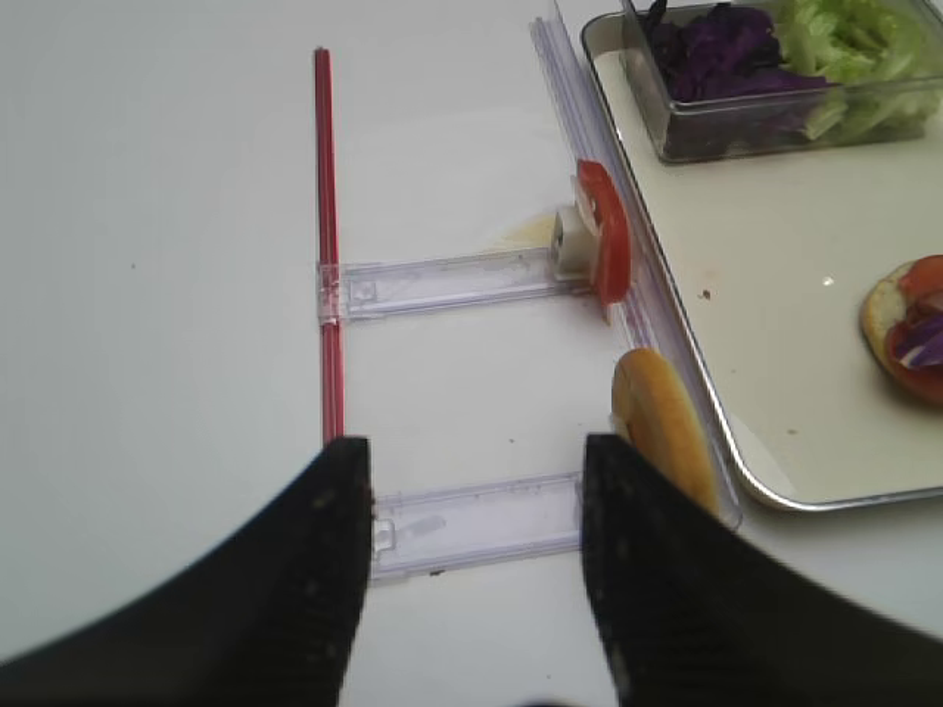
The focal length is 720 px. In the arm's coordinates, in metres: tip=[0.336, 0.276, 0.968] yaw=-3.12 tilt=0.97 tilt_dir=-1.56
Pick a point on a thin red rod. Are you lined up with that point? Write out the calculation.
Thin red rod: pixel (323, 234)
Where the gripper would land if lowered straight down: (470, 681)
Gap right in the image ≈ -0.086 m
Gap up in the image ≈ 0.243 m
Image right, in the arm's axes = (cos(yaw), sin(yaw)) = (cos(-3.12), sin(-3.12)) = (-1.000, -0.022)
Image up, in the arm's axes = (-sin(yaw), cos(yaw)) = (0.022, -1.000)
Move = gap right * image right + gap up * image up = -0.086 * (-1.000, -0.022) + 0.243 * (0.022, -1.000) = (0.091, -0.241) m
New position = tip + move = (0.336, 0.276) + (0.091, -0.241) = (0.427, 0.035) m
Length of the move = sqrt(0.091^2 + (-0.241)^2) = 0.258 m
Lined up (within 0.02 m)? 0.258 >= 0.02, so no
